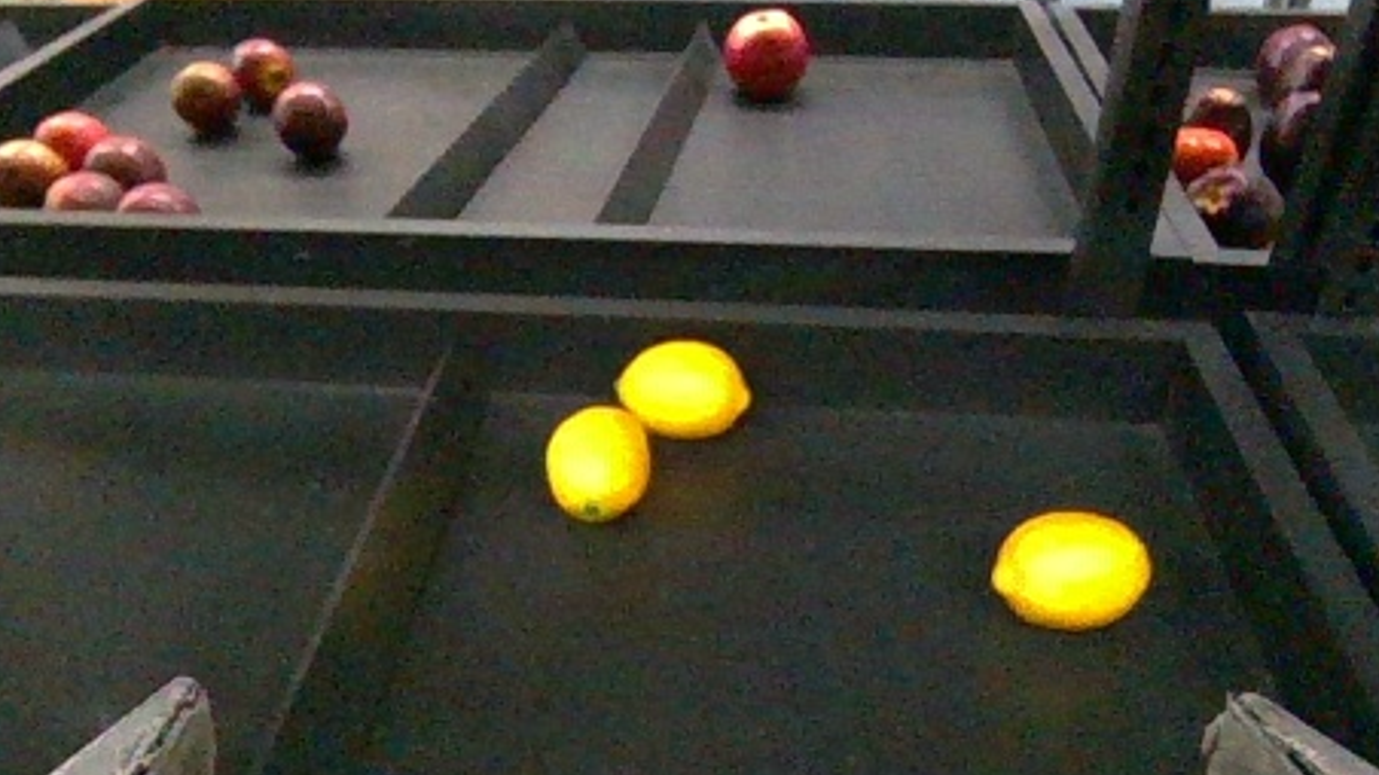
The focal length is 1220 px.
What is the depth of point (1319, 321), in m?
0.854
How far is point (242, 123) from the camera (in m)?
1.446
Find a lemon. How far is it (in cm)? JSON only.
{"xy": [1075, 569], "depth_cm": 68.6}
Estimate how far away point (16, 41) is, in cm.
169.8
